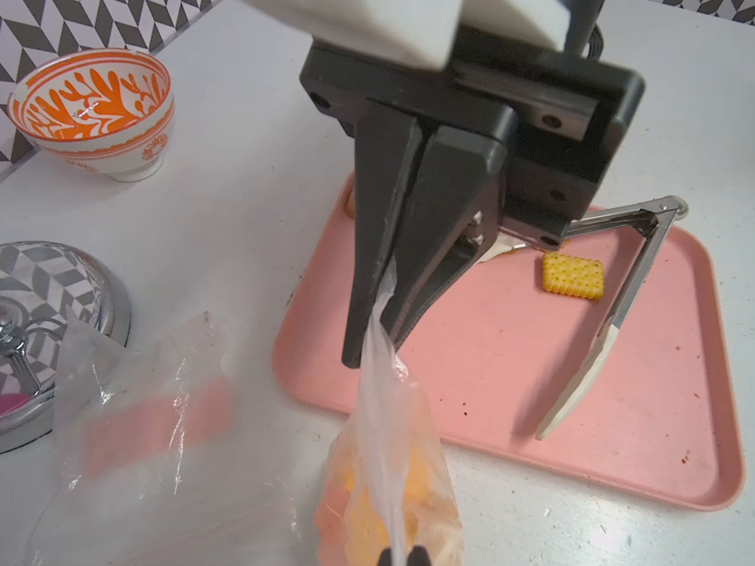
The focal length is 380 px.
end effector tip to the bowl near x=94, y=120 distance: 42.5 centimeters
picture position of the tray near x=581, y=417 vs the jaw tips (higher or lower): higher
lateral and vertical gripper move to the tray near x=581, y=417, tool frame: right by 13.1 centimeters; down by 7.1 centimeters
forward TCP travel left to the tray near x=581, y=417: 14.0 centimeters
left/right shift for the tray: right by 13.1 centimeters
